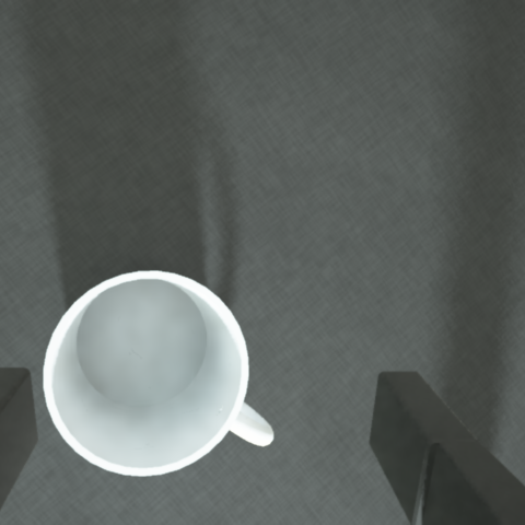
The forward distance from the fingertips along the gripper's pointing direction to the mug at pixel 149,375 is sixteen centimetres.
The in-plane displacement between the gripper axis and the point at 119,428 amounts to five centimetres to the left and nine centimetres down.
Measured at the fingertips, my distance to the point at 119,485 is twenty-two centimetres.
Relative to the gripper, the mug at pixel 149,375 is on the left.
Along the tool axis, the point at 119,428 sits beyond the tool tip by eleven centimetres.
